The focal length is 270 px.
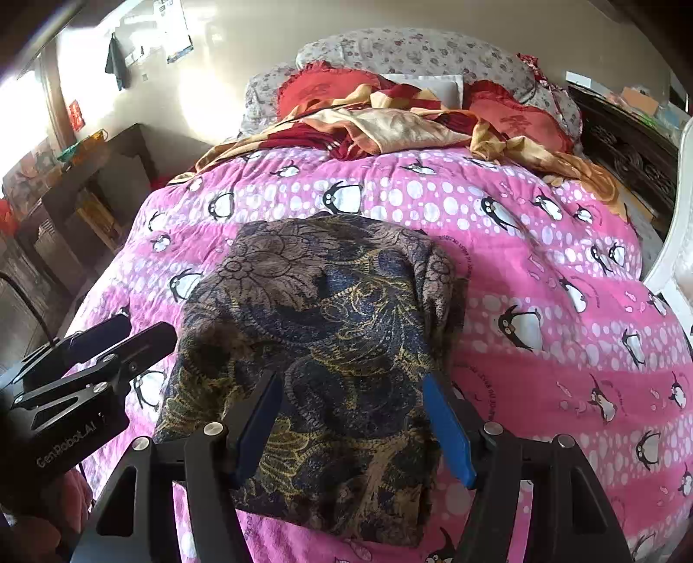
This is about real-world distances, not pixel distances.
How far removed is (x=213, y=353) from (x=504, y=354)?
0.767 ft

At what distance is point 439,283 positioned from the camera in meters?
0.179

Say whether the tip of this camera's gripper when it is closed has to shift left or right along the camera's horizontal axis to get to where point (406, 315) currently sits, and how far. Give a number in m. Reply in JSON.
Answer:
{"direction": "right", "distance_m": 0.036}

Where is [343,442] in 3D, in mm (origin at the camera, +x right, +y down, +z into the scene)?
(-3, 79, 142)

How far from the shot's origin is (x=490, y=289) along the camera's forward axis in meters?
0.234

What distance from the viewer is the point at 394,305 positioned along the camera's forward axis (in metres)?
0.174

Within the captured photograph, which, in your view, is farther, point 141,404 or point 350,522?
point 141,404

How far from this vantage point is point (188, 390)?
15.5cm

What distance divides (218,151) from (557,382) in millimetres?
721

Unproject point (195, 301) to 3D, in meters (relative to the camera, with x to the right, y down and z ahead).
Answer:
(-0.126, -0.005, 0.195)

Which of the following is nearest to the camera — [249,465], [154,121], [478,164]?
[249,465]

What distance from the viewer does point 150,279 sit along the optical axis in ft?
0.968

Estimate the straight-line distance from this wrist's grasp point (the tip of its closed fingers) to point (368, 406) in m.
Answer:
0.034

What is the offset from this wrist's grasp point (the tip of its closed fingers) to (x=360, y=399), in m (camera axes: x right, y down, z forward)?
(0.006, 0.019, 0.026)

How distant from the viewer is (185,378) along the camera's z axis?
0.158m

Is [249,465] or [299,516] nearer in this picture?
[249,465]

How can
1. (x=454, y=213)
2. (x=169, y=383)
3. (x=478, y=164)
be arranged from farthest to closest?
(x=478, y=164) → (x=454, y=213) → (x=169, y=383)

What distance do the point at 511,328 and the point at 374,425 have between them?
15.8 cm

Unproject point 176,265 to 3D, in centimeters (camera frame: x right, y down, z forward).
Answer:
(-23.5, -5.8, 30.7)

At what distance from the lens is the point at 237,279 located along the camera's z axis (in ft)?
0.666

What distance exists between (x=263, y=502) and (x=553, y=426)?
0.734 ft

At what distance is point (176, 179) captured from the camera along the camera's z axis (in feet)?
1.506

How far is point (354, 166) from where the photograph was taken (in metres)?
0.326

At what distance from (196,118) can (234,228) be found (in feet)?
4.426

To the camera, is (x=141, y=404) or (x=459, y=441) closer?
(x=459, y=441)

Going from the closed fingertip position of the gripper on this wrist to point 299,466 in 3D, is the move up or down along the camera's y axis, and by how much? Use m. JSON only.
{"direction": "down", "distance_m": 0.057}

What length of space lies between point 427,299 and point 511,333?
0.107 m
